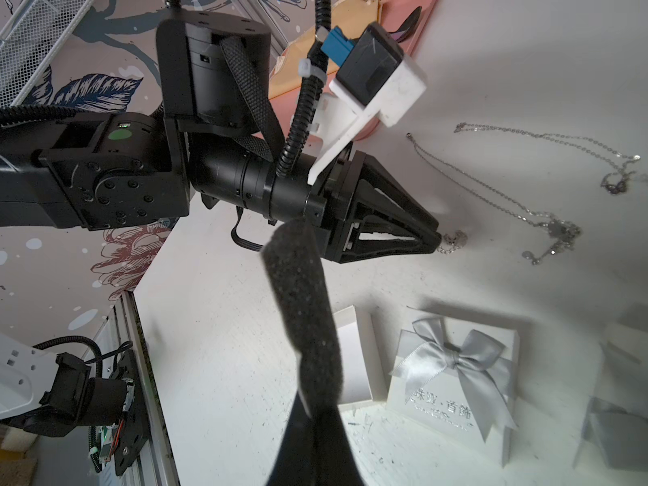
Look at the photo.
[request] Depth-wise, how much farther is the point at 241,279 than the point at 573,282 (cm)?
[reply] 21.9
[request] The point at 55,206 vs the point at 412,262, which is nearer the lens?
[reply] point at 55,206
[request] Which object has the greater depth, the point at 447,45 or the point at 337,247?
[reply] point at 447,45
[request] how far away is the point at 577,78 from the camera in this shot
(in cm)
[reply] 24.6
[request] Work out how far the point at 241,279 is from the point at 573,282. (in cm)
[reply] 37.1
